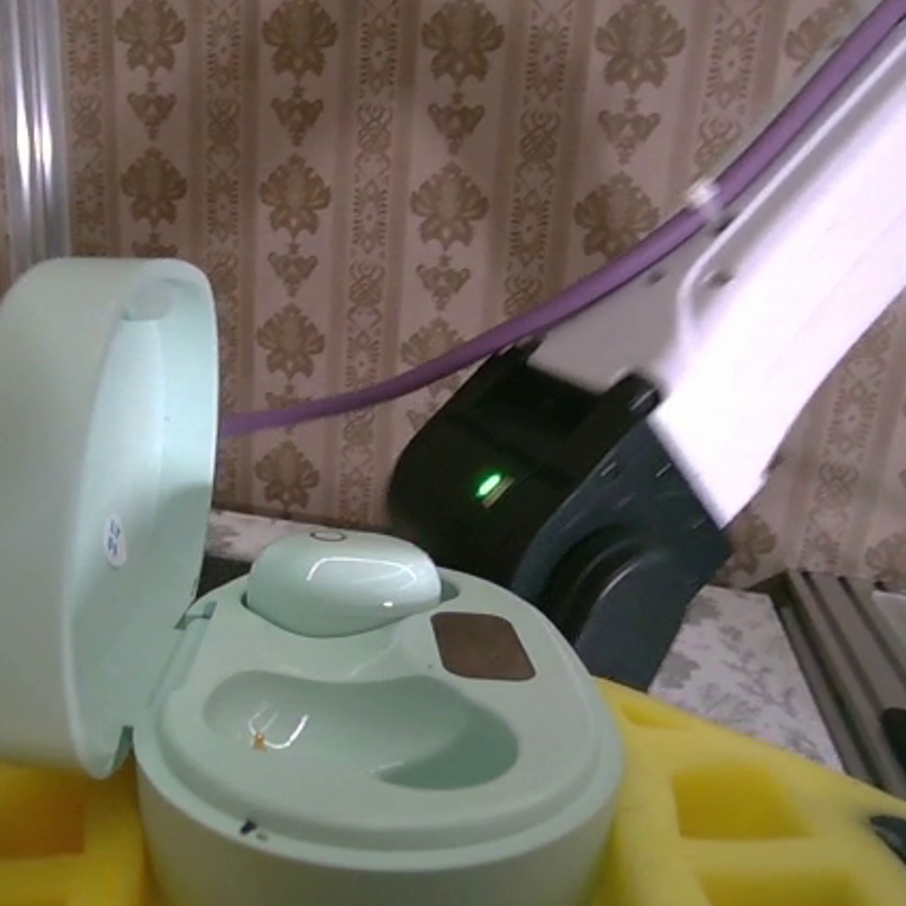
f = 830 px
Give me the longest visible dimension of the seated earbud. 20 mm.
which is deeper the charging case or the seated earbud The seated earbud.
Work out how far the lid is from the camera's viewpoint. 50 mm.
